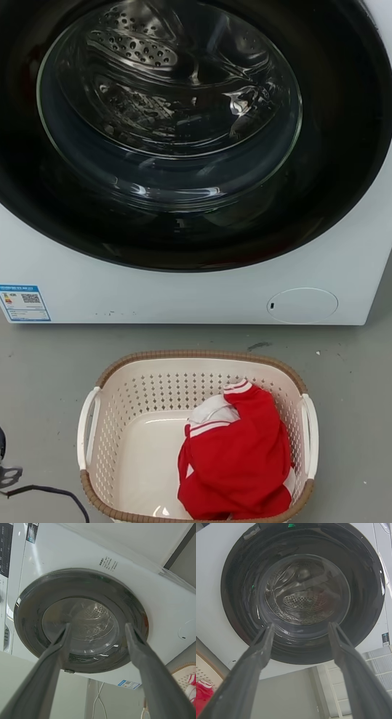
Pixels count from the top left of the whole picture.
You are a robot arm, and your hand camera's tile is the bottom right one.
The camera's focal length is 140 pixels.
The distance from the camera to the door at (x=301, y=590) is 0.495 m.
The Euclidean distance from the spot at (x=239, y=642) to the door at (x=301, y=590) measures 0.321 m.
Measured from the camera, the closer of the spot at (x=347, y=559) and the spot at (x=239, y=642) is the spot at (x=347, y=559).
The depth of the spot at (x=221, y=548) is 0.391 m.
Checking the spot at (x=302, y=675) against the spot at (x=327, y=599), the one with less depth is the spot at (x=327, y=599).
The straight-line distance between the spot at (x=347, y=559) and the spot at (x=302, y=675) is 1.450 m.
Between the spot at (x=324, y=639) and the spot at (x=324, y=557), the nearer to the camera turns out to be the spot at (x=324, y=557).
